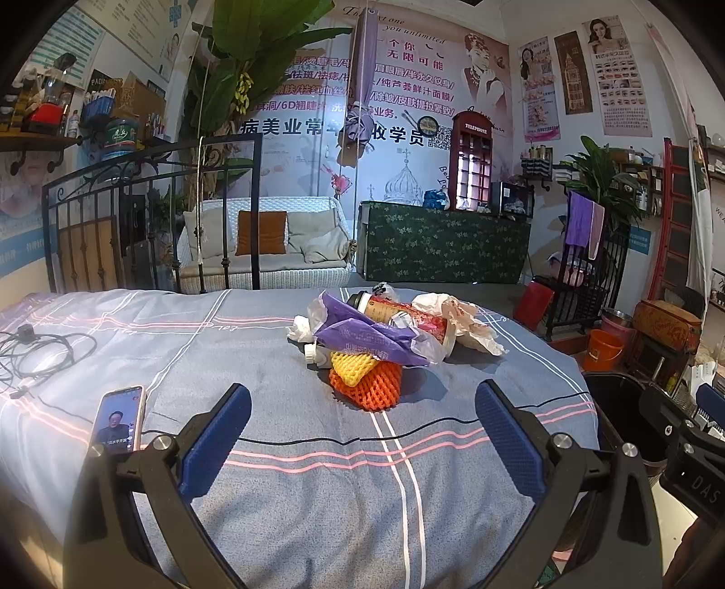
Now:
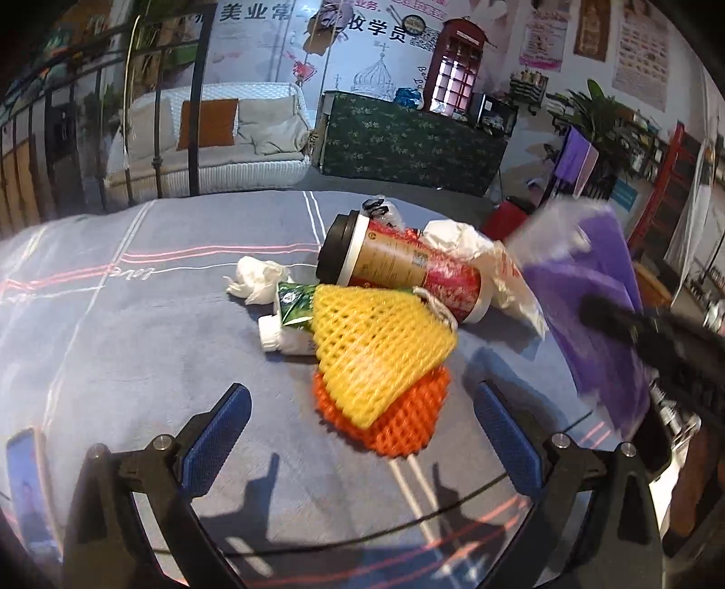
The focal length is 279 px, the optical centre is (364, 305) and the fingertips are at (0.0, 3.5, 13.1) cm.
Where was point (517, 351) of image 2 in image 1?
[479, 368]
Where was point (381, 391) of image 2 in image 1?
[359, 364]
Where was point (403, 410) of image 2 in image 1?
[377, 382]
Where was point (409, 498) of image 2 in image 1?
[377, 429]
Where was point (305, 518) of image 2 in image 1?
[312, 428]
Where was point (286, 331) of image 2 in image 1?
[319, 350]
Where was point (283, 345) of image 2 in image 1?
[318, 359]
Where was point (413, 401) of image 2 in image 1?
[382, 377]
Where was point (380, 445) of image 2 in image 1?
[365, 402]
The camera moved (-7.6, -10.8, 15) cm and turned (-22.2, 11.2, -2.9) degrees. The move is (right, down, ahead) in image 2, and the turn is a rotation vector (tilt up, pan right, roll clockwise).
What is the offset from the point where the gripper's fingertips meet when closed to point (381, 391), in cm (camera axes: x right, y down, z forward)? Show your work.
In image 1: (359, 364)
Lens distortion: small
Corrected for the turn = (359, 364) rotated by (22.2, -11.2, 2.9) degrees = (303, 253)
Parallax in y = 253 - 391 = -138 px
Pixels from centre = 253 - 305 = -52 px
Depth = (focal length * move down - pixels from centre * move ahead) / parallax = (279 * (-10.8) - (-52) * 15) / (-138) = (-3013.2 - (-780)) / (-138) = -2233.2 / (-138) = 16.2 cm
Right of the camera: about 1.0 cm
Down from the camera: about 5.2 cm
From the fingertips = (right, down, depth) - fingertips = (1.0, 5.2, 16.2) - (0.0, 3.5, 13.1) = (1.0, 1.7, 3.1) cm
If I closed now, would that point be between the fingertips? no
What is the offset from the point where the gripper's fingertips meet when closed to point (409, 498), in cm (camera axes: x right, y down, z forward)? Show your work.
In image 1: (377, 429)
Lens distortion: too large to triangulate
Depth by eye: about 14.7 cm
Right of the camera: about 2.9 cm
Down from the camera: about 12.5 cm
From the fingertips = (right, down, depth) - fingertips = (2.9, 12.5, 14.7) - (0.0, 3.5, 13.1) = (2.9, 9.0, 1.6) cm
If I closed now, would that point be between the fingertips? no
